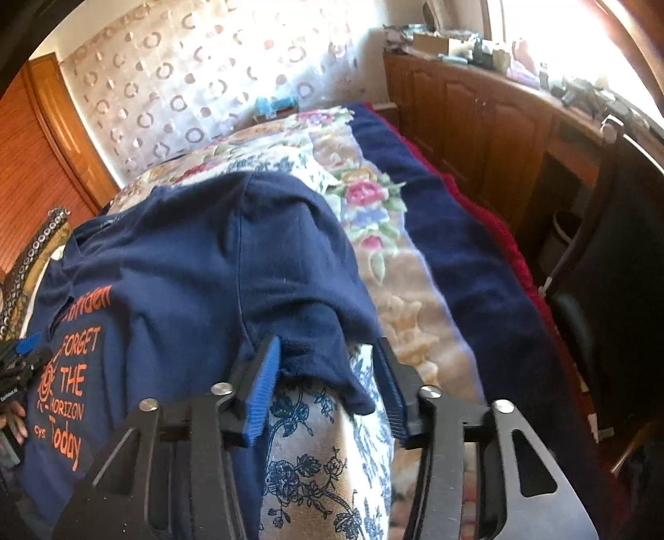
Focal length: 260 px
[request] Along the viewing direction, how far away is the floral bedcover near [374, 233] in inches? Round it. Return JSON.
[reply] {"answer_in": 20}
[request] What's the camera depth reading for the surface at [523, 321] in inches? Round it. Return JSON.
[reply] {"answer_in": 13}
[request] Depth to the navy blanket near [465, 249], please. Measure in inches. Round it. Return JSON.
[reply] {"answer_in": 17}
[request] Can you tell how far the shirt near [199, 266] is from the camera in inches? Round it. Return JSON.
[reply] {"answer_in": 7}
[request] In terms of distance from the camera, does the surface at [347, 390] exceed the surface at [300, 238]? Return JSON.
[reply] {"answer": false}
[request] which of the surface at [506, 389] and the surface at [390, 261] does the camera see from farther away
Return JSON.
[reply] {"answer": "surface at [390, 261]"}
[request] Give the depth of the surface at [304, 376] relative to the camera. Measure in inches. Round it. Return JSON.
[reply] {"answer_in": 5}
